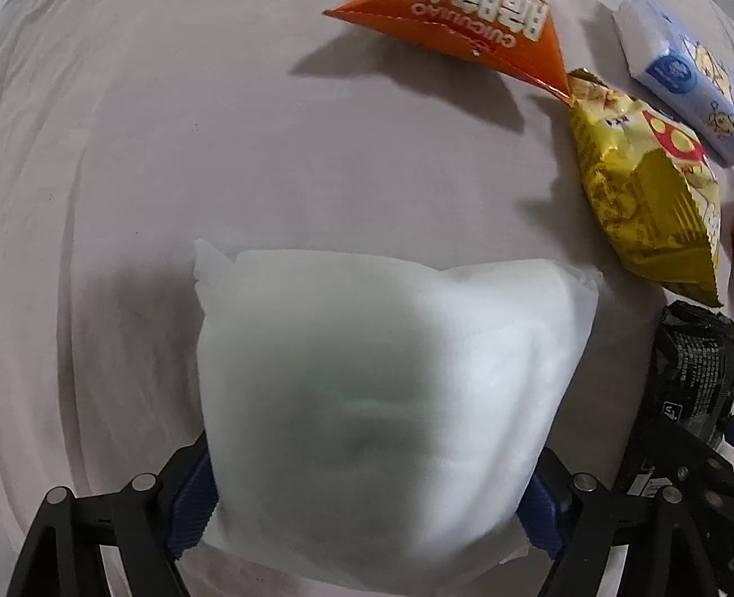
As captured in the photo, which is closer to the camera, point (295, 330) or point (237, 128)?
point (295, 330)

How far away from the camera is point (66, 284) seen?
109 mm

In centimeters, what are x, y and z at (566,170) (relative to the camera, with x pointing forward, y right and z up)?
(10.6, 7.4, 4.9)

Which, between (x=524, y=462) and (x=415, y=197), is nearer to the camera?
(x=524, y=462)

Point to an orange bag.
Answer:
(471, 14)

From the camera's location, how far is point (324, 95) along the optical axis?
106mm

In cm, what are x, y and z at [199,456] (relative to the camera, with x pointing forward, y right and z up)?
(7.9, -4.6, -4.3)

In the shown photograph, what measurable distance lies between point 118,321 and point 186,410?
0.045 m

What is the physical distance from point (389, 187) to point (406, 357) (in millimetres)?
61

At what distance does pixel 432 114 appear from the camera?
0.349 feet

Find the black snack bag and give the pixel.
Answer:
(695,377)

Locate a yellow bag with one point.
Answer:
[649, 194]

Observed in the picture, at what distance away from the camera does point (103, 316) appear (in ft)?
0.361

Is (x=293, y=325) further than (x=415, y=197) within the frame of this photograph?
No

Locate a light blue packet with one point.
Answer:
[689,82]

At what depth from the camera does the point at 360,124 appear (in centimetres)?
10.7

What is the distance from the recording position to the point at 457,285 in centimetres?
7.6

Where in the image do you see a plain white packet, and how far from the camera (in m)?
[382,394], 0.069 m

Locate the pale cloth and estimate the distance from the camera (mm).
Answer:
[136, 132], 108 mm

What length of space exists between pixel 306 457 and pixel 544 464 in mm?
63

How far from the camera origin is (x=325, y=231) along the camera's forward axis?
0.108 m

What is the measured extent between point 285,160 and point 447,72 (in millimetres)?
69

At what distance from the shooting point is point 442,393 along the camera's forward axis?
0.069 meters
